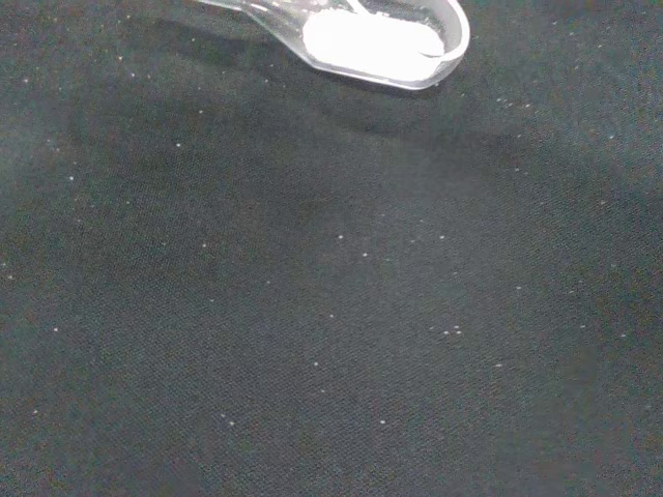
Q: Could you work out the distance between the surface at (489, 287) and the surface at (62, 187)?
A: 12.3 centimetres
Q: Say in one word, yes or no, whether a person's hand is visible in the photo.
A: No
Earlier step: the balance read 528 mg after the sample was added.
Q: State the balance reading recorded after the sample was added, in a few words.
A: 528 mg
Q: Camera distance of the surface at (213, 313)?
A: 16.7 centimetres
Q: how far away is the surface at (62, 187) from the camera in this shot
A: 18.0 centimetres
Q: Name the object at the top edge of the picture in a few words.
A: A clear scoop holding white powder
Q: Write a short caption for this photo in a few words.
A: Clear scoop of white powder on dark cloth
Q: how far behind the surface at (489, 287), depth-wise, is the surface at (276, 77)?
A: 2.9 centimetres
